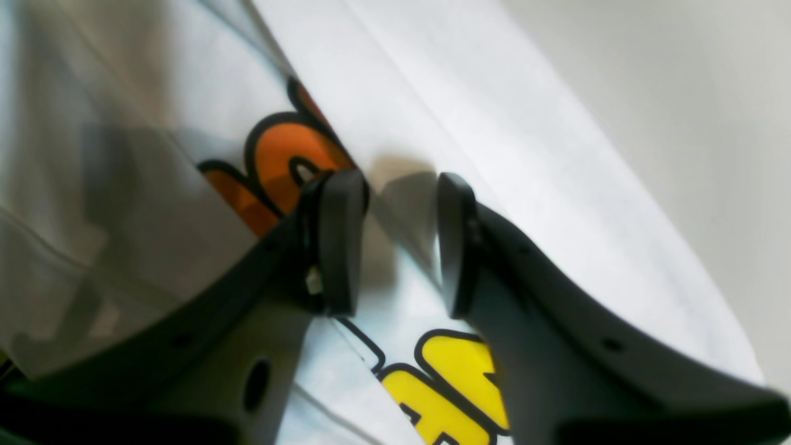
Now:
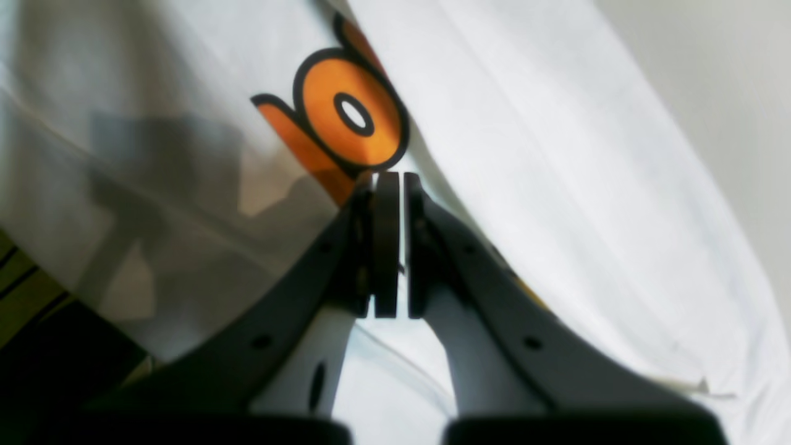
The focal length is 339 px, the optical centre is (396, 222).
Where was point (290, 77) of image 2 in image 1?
[241, 142]
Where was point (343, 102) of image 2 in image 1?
[298, 166]
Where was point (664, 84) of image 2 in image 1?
[636, 139]
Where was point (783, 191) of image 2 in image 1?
[764, 245]
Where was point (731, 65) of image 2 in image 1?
[705, 120]
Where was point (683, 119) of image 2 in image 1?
[657, 174]
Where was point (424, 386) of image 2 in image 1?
out of view
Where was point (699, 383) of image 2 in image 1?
hidden
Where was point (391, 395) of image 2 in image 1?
out of view
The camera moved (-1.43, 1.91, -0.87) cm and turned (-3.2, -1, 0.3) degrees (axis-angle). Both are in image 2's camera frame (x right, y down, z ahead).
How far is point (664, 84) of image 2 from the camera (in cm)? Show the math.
In image 1: (636, 139)
Lens distortion: small
Without the rotation = (636, 139) rotated by (3.2, 1, -0.3) degrees = (648, 116)
Disparity in y = 116 - 84 = 32 px
Pixels from centre = 116 - 222 = -106 px
Depth = (focal length * move down - pixels from centre * move ahead) / disparity = (339 * 1.91 - (-106) * (-0.87)) / 32 = (647.49 - 92.22) / 32 = 555.27 / 32 = 17.4 cm
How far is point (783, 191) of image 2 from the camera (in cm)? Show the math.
In image 1: (764, 245)
Lens distortion: too large to triangulate
Depth by eye ≈ 19.3 cm
